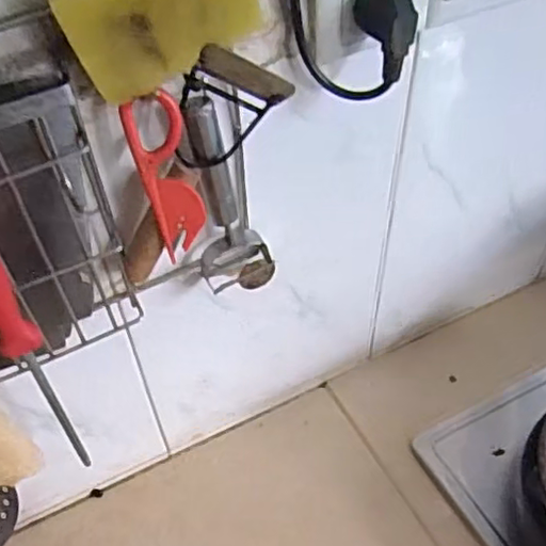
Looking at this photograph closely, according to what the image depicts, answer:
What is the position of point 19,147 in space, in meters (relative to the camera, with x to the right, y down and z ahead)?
(-0.126, -0.062, 0.344)

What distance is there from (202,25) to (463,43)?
0.22 metres

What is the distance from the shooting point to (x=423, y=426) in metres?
0.70

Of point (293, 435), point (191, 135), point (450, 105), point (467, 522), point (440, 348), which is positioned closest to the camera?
point (191, 135)

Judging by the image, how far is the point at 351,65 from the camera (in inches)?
18.10

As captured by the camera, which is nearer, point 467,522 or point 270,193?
point 270,193

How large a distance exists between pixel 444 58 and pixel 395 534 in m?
0.42

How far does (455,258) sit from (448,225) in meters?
0.07

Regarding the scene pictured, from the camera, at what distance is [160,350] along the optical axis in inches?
22.27

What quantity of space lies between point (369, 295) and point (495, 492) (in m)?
0.23

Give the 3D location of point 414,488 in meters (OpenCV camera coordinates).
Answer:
(0.143, 0.218, 0.654)

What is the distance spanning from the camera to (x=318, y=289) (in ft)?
2.03

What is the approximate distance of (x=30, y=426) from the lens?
53.2cm

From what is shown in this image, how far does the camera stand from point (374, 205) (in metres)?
0.58

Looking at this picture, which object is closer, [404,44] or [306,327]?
[404,44]

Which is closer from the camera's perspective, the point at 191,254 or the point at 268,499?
the point at 191,254

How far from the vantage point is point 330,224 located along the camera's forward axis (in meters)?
0.56

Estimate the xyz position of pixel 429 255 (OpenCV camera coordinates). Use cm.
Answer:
(15.6, -1.7, 67.2)

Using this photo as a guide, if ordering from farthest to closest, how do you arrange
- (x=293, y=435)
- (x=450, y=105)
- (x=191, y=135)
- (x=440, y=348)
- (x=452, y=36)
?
1. (x=440, y=348)
2. (x=293, y=435)
3. (x=450, y=105)
4. (x=452, y=36)
5. (x=191, y=135)

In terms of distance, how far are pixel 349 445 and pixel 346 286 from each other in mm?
175

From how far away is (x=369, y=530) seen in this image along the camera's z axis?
0.63 metres

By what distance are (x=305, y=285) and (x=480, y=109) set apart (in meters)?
0.21

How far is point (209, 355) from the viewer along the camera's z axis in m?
0.61
